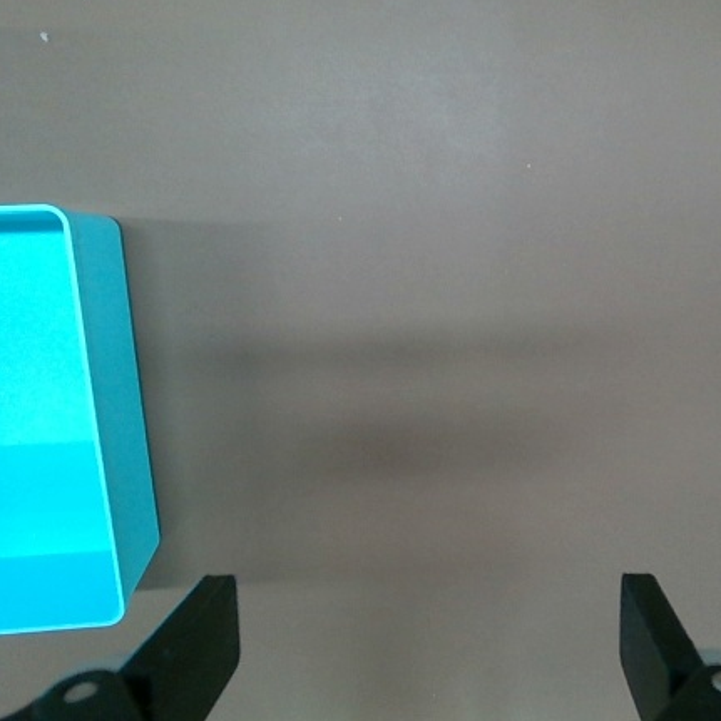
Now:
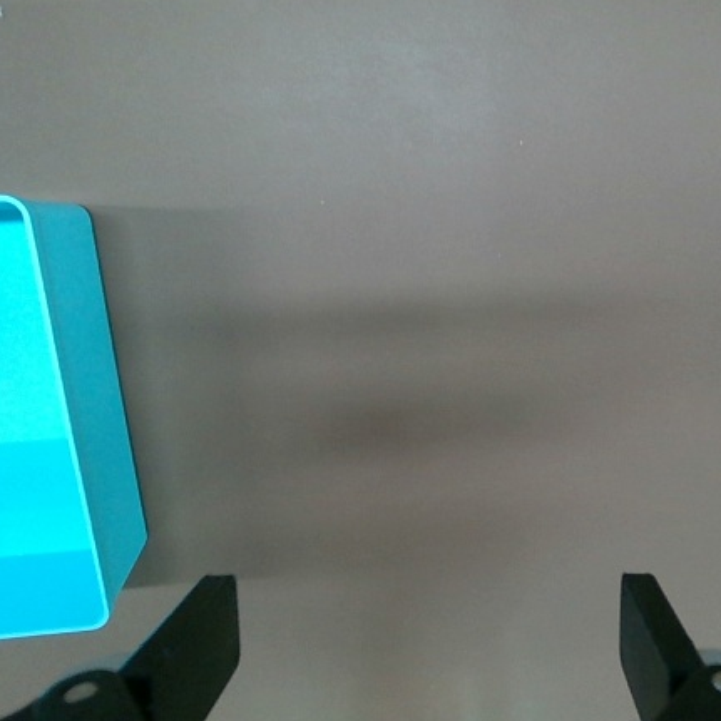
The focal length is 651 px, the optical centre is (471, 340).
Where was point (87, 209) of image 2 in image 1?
[117, 221]
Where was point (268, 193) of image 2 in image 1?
[289, 209]
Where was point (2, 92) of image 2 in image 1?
[42, 111]
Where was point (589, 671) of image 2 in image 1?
[587, 682]
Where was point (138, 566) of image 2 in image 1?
[150, 568]
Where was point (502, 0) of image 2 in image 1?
[514, 34]
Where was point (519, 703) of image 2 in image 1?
[518, 712]
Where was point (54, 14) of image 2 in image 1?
[94, 40]
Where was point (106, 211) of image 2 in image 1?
[134, 223]
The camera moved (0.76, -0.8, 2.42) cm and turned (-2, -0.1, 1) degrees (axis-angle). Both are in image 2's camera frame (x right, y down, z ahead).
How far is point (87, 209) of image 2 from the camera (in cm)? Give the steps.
In image 1: (117, 221)
Lens distortion: small
Corrected for the turn = (117, 221) rotated by (2, 0.1, -1) degrees = (114, 204)
Shift in x = 114 - 87 = 27 px
Pixels from centre = 114 - 471 = -357 px
Depth = (focal length * move right - pixels from centre * move ahead) / shift = (651 * 0.76 - (-357) * 2.42) / 27 = (494.76 - (-863.94)) / 27 = 1358.7 / 27 = 50.3 cm
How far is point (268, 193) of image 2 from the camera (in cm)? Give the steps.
In image 1: (289, 209)
Lens distortion: small
Corrected for the turn = (289, 209) rotated by (2, 0.1, -1) degrees = (286, 188)
Shift in x = 286 - 268 = 18 px
Pixels from centre = 286 - 471 = -185 px
Depth = (focal length * move right - pixels from centre * move ahead) / shift = (651 * 0.76 - (-185) * 2.42) / 18 = (494.76 - (-447.7)) / 18 = 942.46 / 18 = 52.4 cm
